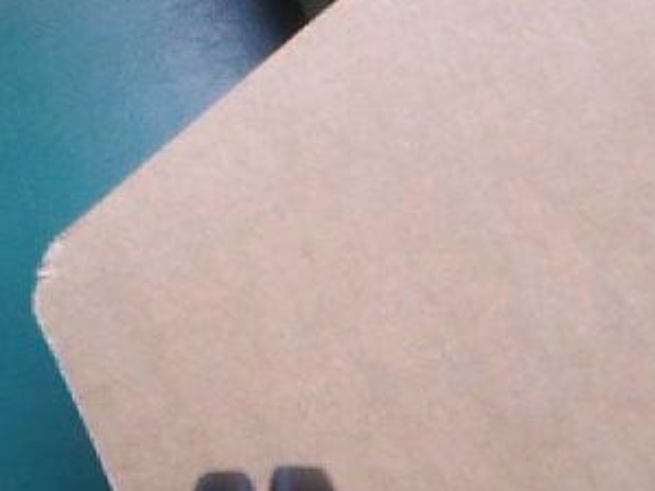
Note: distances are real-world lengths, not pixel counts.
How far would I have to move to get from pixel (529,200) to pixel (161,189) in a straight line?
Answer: 2.8 inches
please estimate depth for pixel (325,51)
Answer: 8.5 inches
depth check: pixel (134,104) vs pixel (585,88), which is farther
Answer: pixel (134,104)
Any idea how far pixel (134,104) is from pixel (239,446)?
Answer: 5.8 inches
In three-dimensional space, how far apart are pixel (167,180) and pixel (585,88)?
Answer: 3.3 inches
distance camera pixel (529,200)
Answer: 8.3 inches
